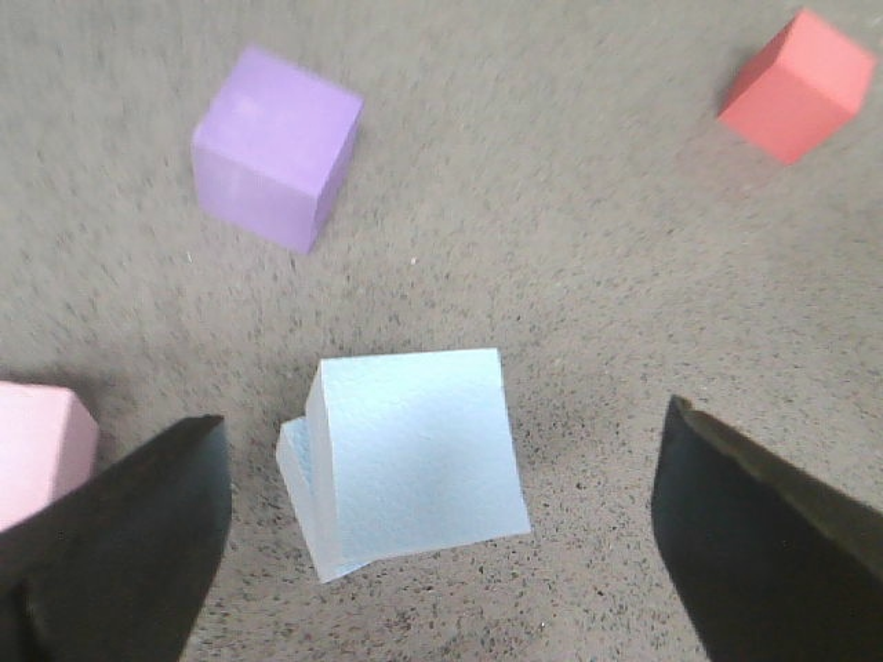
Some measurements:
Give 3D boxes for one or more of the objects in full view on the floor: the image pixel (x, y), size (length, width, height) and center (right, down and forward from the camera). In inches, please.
purple cube: [272, 151]; [2.5, 2.5, 2.4]; [-3.1, -3.3, 13.2] in

